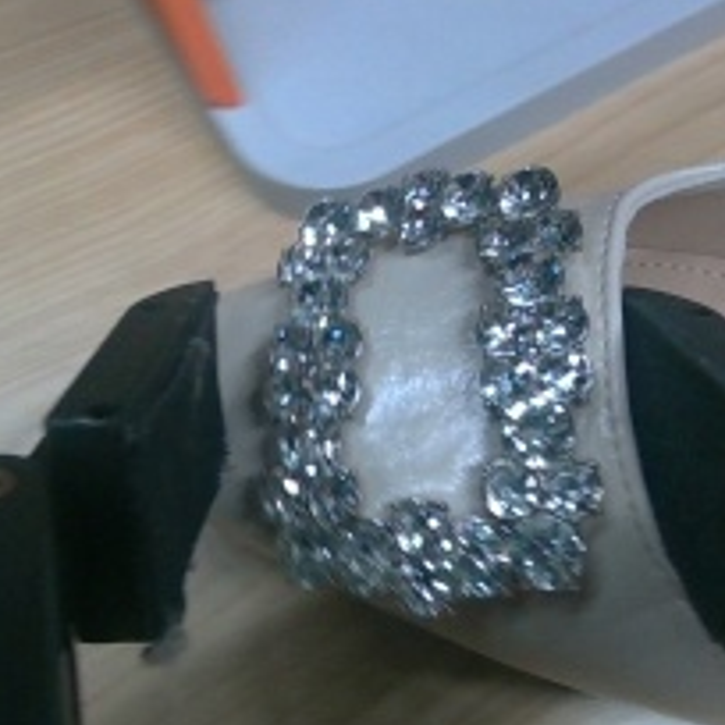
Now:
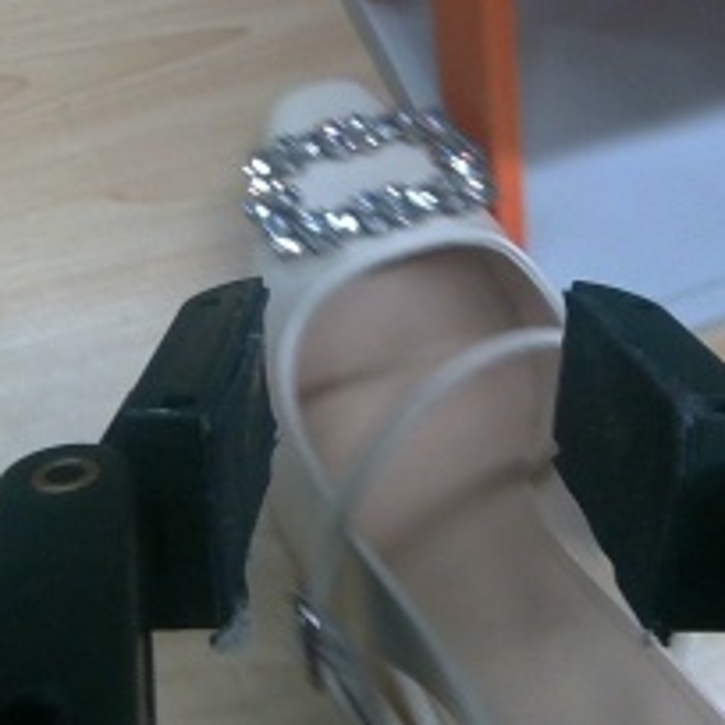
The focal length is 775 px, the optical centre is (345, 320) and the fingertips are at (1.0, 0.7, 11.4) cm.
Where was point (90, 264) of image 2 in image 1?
out of view
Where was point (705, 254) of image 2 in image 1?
[500, 34]
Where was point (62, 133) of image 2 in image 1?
out of view
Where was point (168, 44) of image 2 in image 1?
out of view
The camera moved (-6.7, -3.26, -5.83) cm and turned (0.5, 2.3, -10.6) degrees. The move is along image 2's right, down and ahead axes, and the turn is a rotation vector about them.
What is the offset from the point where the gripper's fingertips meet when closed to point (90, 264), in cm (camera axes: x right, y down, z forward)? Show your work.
In image 1: out of view, so can't triangulate
Depth by eye ≈ 21.9 cm
Right of the camera = (x - centre x) * depth / focal length = (90 - 345) * 21.9 / 775 = -7.2 cm
Down from the camera = (y - centre y) * depth / focal length = (264 - 320) * 21.9 / 775 = -1.6 cm
Offset = (right, down, depth) - fingertips = (-7.2, -1.6, 21.9) - (1.0, 0.7, 11.4) = (-8.2, -2.3, 10.5) cm
If I closed now, would that point be between the fingertips? no
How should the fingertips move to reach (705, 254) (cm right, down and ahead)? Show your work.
In image 1: (500, 34)
Lens distortion: small
Corrected for the turn = (500, 34) rotated by (-0.5, -2.3, 10.6) degrees = (516, 74)
Parallax in x = 516 - 705 = -189 px
Pixels from centre = 516 - 345 = 171 px
Depth = (focal length * move right - pixels from centre * move ahead) / parallax = (775 * (-6.7) - 171 * (-5.83)) / (-189) = (-5192.5 - (-996.93)) / (-189) = -4195.57 / (-189) = 22.2 cm
Right of the camera = (x - centre x) * depth / focal length = (705 - 345) * 22.2 / 775 = 10.3 cm
Down from the camera = (y - centre y) * depth / focal length = (254 - 320) * 22.2 / 775 = -1.9 cm
Offset = (right, down, depth) - fingertips = (10.3, -1.9, 22.2) - (1.0, 0.7, 11.4) = (9.3, -2.6, 10.8) cm
If I closed now, would that point be between the fingertips? no
